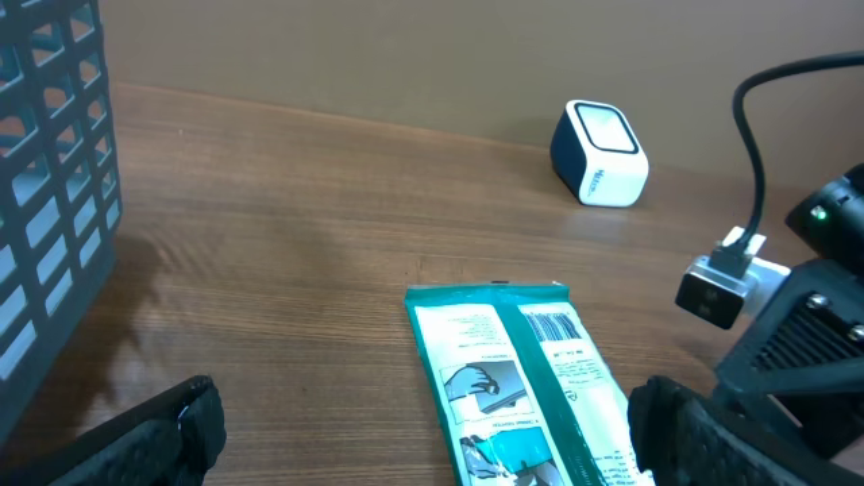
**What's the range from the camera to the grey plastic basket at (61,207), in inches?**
approximately 9.0 inches

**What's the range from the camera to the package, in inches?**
approximately 11.2 inches

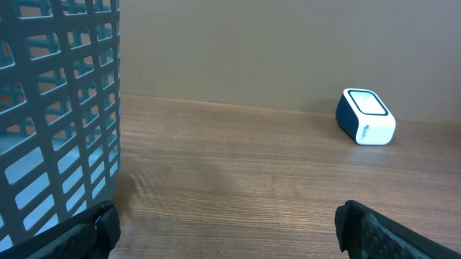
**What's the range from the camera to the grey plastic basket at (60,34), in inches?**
approximately 6.2 inches

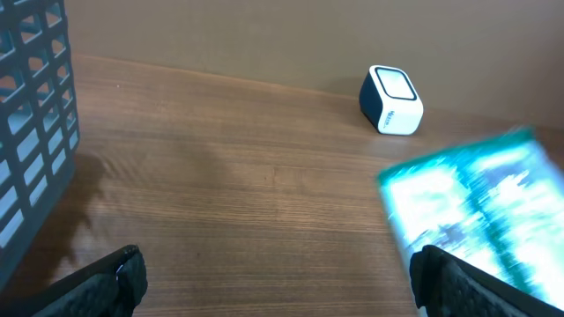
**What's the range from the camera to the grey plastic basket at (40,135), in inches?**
approximately 9.1 inches

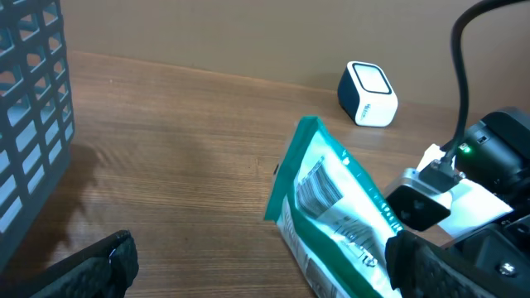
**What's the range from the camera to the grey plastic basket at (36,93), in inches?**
approximately 9.0 inches

